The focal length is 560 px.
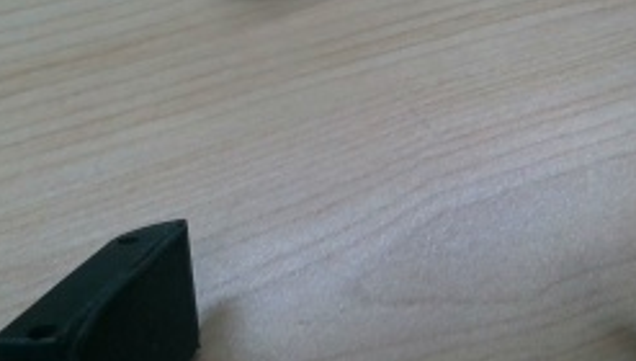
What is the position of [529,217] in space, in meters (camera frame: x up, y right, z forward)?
(-0.008, 0.043, 0.111)

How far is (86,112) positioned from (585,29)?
0.397 feet

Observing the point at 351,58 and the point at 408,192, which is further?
the point at 351,58

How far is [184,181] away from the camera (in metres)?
0.12

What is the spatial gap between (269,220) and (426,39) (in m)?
0.06

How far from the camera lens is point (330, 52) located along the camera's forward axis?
0.14 meters

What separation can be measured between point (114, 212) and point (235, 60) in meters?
0.05

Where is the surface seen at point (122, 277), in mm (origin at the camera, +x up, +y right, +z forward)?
(-13, -25, 74)

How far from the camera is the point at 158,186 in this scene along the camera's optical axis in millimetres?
121

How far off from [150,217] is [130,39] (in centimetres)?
5.1

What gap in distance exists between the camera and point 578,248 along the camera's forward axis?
10.6 cm

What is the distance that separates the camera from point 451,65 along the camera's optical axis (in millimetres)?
133

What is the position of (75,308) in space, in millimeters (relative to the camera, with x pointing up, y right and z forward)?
(-15, -28, 68)

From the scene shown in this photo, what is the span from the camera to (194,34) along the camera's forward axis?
0.14 metres

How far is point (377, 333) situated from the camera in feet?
0.33

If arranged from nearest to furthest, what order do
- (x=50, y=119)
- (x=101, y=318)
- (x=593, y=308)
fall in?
(x=101, y=318)
(x=593, y=308)
(x=50, y=119)

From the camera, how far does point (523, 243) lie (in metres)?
0.11

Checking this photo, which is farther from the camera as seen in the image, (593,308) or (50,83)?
(50,83)

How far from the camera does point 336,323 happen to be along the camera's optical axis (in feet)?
0.34

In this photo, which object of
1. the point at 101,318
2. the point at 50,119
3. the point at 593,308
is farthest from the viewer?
the point at 50,119

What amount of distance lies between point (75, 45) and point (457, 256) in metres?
0.10

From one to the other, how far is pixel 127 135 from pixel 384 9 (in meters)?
0.07
